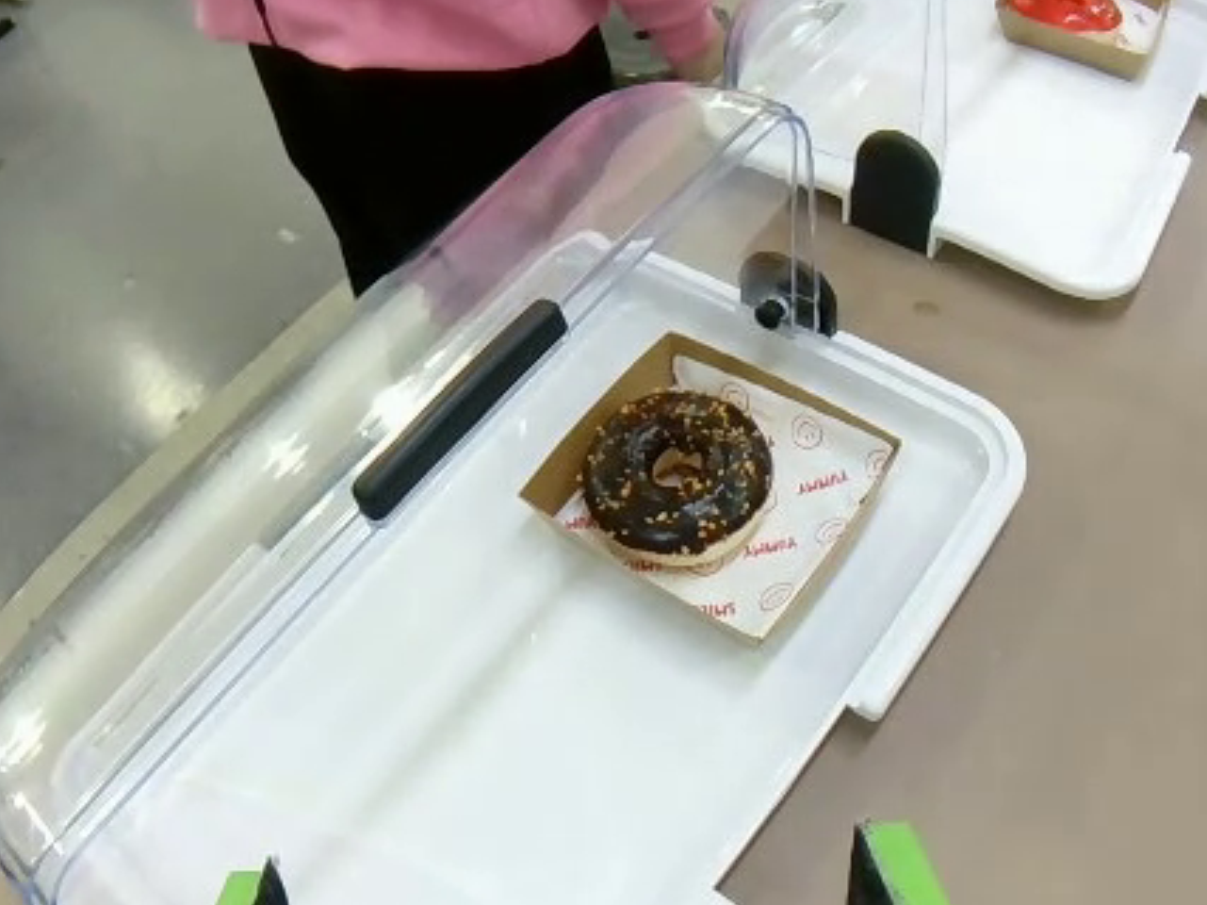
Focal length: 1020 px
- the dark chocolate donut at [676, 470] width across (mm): 90
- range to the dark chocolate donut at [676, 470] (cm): 49.4
